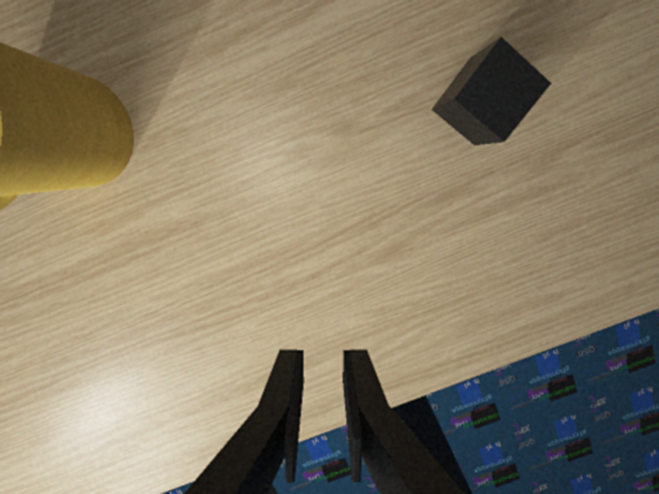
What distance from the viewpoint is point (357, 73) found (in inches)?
8.63

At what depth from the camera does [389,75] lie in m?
0.220

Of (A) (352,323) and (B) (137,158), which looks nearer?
(B) (137,158)

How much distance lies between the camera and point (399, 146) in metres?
0.231

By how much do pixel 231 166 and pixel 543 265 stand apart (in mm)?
235

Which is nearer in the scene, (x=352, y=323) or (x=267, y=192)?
(x=267, y=192)

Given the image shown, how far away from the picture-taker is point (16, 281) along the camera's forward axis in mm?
242

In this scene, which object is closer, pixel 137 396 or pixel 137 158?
pixel 137 158

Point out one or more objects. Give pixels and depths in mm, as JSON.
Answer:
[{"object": "mug", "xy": [57, 128], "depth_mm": 157}, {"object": "cube", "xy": [492, 94], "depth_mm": 189}]

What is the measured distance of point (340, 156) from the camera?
0.231m

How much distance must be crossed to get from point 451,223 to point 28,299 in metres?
0.305

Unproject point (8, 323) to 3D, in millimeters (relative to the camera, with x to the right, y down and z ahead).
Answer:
(-232, 55, 249)

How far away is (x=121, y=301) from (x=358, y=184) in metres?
0.189

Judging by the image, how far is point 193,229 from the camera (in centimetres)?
23.8

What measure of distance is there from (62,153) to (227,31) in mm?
118

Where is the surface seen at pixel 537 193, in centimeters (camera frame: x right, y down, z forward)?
(14.6, -3.7, 24.2)

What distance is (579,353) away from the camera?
1225 mm

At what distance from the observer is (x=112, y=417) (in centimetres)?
27.0
